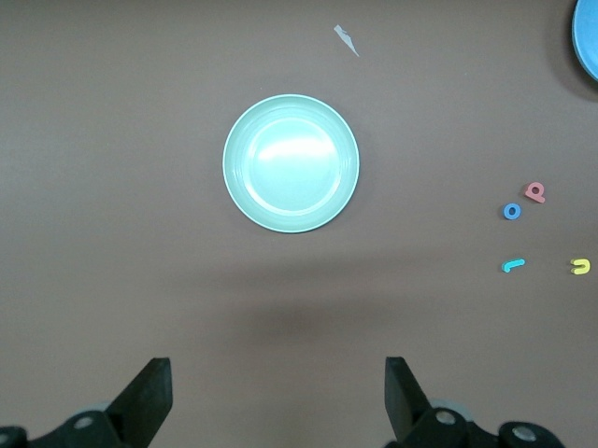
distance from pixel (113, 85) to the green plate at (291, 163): 291mm
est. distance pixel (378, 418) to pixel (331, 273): 255mm
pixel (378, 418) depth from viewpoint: 589mm
